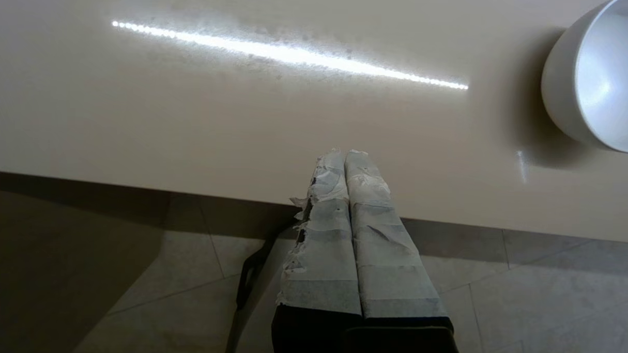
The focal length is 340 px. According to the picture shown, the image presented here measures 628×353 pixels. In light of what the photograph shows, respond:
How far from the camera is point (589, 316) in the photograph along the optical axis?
4.252 ft

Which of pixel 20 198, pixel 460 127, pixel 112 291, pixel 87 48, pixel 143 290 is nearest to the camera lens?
pixel 87 48

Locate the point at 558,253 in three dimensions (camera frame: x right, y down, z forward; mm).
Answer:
(911, 287, 1247)

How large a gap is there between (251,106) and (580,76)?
0.274m

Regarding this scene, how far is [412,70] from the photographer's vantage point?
0.273 metres

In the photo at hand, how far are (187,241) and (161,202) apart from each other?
18.5 centimetres

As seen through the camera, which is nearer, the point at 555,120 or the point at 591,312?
the point at 555,120

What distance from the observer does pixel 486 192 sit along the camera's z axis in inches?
11.80

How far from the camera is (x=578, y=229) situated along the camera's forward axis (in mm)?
324

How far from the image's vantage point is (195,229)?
1116 millimetres

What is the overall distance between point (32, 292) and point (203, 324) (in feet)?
2.592

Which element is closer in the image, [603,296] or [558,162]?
[558,162]

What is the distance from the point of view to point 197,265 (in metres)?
1.138

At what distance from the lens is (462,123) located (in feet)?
0.940

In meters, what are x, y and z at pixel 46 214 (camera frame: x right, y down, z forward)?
(-0.353, 0.050, 0.449)

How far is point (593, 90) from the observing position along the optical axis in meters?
0.286

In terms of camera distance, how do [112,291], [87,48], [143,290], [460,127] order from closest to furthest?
[87,48]
[460,127]
[112,291]
[143,290]

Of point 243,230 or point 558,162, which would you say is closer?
point 558,162

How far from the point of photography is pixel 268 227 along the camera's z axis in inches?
45.48

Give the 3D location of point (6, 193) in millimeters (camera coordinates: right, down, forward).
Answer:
(-334, 19, 372)

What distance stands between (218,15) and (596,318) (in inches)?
67.46

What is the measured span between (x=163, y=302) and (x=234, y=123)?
1.093 m

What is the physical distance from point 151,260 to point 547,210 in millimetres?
1011
